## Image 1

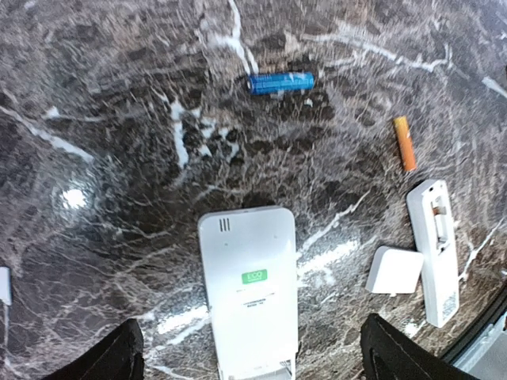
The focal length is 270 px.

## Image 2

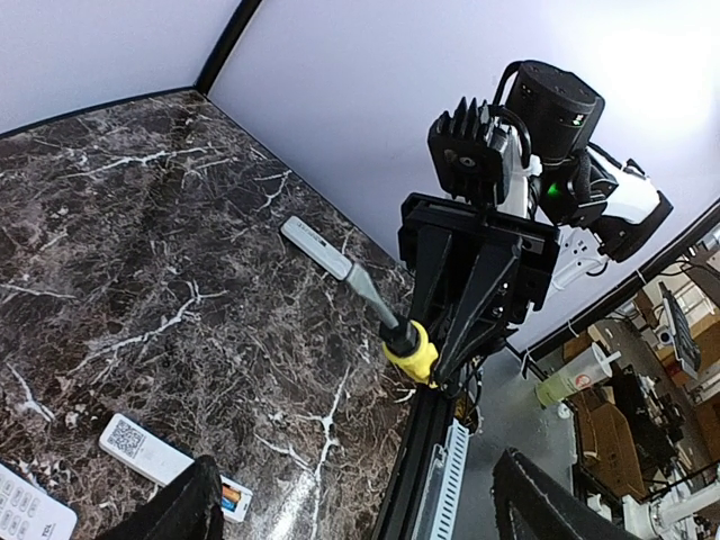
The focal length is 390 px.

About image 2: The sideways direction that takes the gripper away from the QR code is right.
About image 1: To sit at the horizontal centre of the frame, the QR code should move left.
